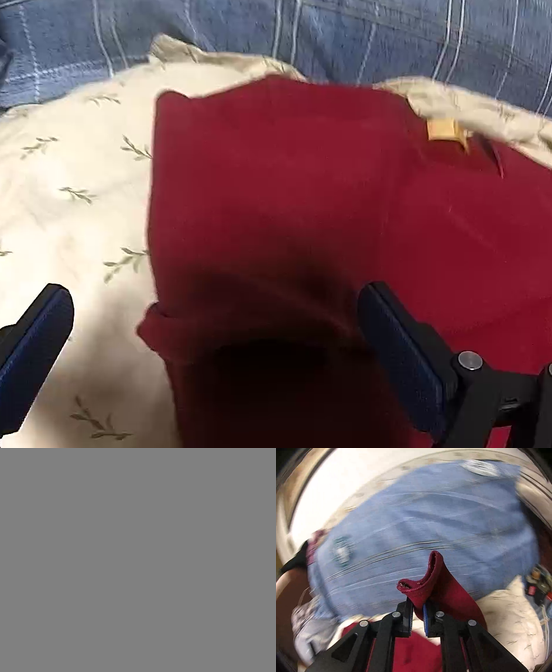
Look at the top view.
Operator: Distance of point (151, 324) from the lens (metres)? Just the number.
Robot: 0.147
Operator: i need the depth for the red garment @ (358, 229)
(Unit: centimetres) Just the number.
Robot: 19.4
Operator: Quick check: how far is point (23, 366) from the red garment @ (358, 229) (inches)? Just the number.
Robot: 6.5
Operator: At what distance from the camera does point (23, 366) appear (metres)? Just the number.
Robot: 0.069
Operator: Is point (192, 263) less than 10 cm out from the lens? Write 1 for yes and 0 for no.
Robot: 0
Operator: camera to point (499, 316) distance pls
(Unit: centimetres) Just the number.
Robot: 18.7
